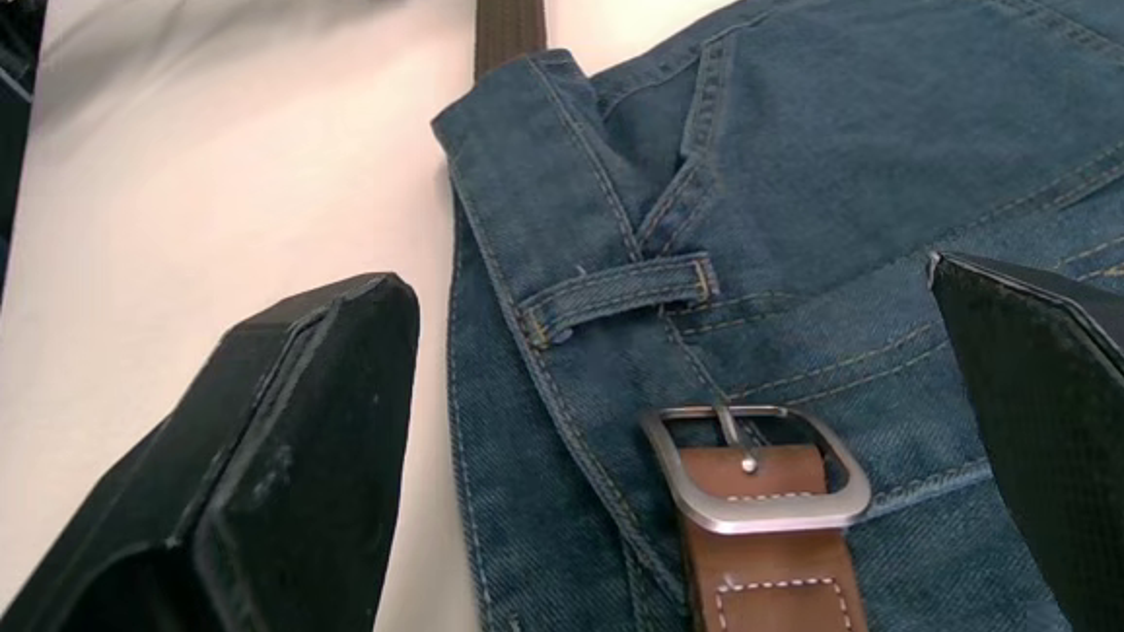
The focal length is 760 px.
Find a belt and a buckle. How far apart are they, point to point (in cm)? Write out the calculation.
Belt: pixel (771, 576), depth ~ 14.0 cm
Buckle: pixel (831, 510), depth ~ 14.3 cm
Difference across the image ~ 1.7 cm
Depth difference = 14.3 - 14.0 = 0.3 cm
Distance = sqrt(difference across the image**2 + depth difference**2) = sqrt(1.7**2 + 0.3**2) = 1.7 cm
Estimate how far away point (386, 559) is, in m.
0.083
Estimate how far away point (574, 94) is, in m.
0.266
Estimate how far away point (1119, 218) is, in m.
0.211
